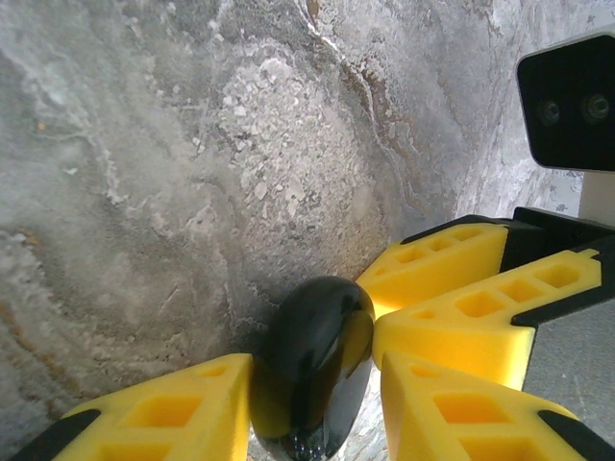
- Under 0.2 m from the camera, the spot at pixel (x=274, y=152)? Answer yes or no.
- yes
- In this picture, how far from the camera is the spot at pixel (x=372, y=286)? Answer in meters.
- 0.126 m
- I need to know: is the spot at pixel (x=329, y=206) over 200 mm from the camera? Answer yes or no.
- no
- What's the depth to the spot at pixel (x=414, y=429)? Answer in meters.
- 0.063 m
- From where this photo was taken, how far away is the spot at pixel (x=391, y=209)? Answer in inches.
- 5.8 in
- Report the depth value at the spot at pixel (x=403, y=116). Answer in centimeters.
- 13.9 cm
